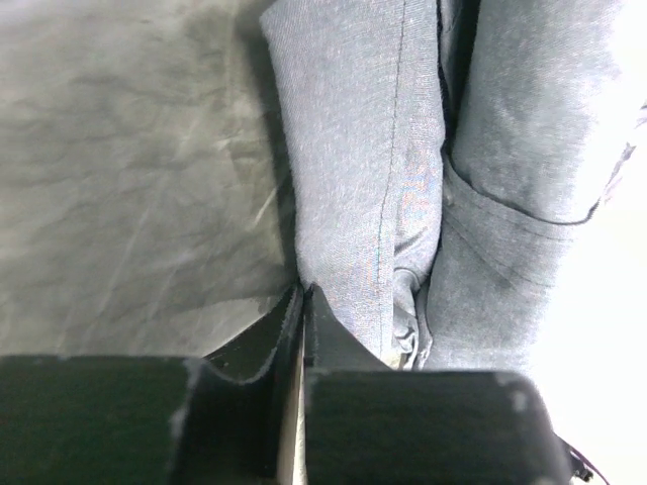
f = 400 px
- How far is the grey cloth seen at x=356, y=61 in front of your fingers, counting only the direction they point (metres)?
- roughly 0.014 m
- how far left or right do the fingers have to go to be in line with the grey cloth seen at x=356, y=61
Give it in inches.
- right by 0.6 in
